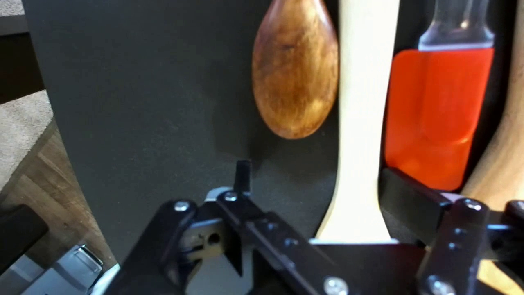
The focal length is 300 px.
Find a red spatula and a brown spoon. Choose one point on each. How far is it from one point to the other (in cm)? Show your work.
Red spatula: at (440, 110), depth ≈ 13.6 cm
Brown spoon: at (294, 74), depth ≈ 12.7 cm
Offset in the image plane ≈ 6.8 cm
Depth offset = 13.6 - 12.7 = 0.9 cm
Distance = √(offset in the image plane² + depth offset²) = √(6.8² + 0.9²) = 6.9 cm
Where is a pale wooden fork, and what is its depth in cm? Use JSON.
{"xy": [364, 122], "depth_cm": 14.0}
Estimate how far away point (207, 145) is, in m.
0.17
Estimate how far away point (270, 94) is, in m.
0.14
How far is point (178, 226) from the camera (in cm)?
10.1
